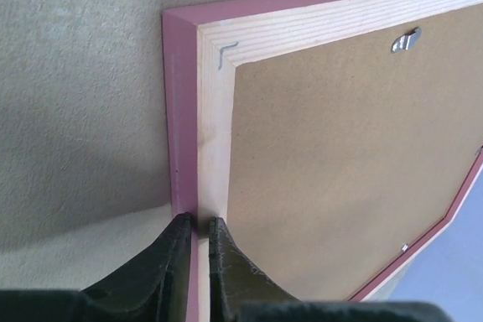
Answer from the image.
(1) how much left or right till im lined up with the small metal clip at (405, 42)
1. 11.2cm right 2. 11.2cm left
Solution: 1
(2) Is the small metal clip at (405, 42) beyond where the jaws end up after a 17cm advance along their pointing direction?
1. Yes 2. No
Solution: 2
